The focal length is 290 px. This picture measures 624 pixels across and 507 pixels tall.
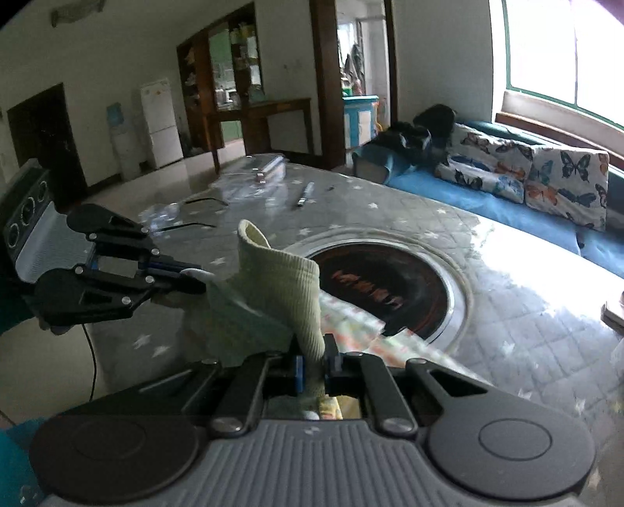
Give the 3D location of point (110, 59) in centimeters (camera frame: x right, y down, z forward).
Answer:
(-316.3, -332.7, 279.6)

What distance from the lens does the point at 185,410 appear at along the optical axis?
0.06m

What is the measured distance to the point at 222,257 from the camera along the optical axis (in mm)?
476

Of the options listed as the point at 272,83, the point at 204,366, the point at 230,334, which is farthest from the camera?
the point at 272,83

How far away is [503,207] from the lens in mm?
1271

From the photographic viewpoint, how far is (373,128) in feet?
11.43

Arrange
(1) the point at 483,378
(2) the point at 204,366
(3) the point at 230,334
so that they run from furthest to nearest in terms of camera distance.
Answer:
(1) the point at 483,378, (3) the point at 230,334, (2) the point at 204,366

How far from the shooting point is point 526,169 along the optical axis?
129.7 centimetres

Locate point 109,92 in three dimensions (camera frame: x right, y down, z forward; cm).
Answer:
(-317.4, -281.0, 308.6)

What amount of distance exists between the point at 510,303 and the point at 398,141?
4.384 feet

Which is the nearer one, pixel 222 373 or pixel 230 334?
pixel 222 373

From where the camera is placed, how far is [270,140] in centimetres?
310.7

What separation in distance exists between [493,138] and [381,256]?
1.64 meters

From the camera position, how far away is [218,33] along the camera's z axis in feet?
10.12

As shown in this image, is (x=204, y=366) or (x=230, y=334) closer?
(x=204, y=366)

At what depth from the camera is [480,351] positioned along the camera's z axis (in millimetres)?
277

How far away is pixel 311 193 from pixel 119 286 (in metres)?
0.54

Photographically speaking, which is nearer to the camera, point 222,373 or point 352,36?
point 222,373

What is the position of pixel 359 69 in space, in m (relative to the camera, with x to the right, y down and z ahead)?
(0.691, -2.876, 3.386)

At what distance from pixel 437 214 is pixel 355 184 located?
23.2 cm

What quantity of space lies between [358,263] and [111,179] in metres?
5.03

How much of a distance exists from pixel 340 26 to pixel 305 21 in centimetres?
137.8

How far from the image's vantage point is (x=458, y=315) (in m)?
0.33
